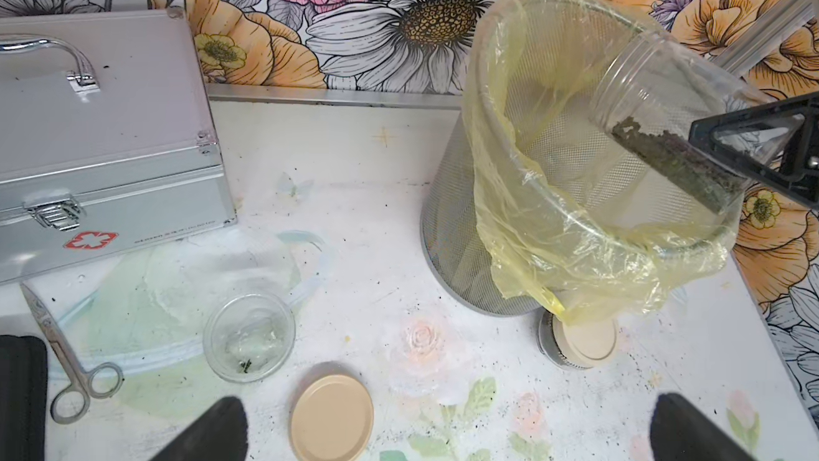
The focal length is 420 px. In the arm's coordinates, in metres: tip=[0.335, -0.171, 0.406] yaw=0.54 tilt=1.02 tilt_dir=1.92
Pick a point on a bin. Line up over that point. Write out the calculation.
Bin: at (447, 243)
Where the gripper would land: (338, 437)
Offset right in the picture ≈ 0.092 m
Offset up in the picture ≈ 0.180 m
Picture right, in the arm's axes = (cos(yaw), sin(yaw)) = (cos(0.54), sin(0.54)) = (0.858, 0.514)
Picture up, in the arm's axes = (-sin(yaw), cos(yaw)) = (-0.514, 0.858)
Move = offset right × picture right + offset up × picture up = 0.092 × (0.858, 0.514) + 0.180 × (-0.514, 0.858) = (-0.014, 0.202) m
Target = tip + move = (0.335, -0.171) + (-0.014, 0.202) = (0.321, 0.031) m
Length of the move = √((-0.014)² + 0.202²) = 0.202 m
Lined up before the move (within 0.02 m)? 0.202 ≥ 0.02, so no
